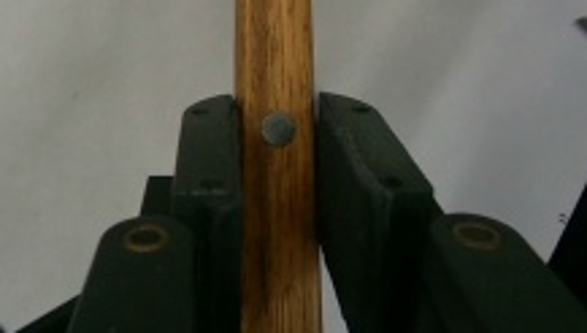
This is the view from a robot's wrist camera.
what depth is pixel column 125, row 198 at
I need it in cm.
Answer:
16 centimeters
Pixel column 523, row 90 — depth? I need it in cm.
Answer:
19 centimeters
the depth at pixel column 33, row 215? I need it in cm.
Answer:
16 centimeters
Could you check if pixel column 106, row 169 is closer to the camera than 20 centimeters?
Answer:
yep
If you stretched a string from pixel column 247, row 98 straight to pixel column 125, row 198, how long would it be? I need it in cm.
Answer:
9 centimeters
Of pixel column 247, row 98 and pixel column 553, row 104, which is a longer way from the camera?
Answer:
pixel column 553, row 104
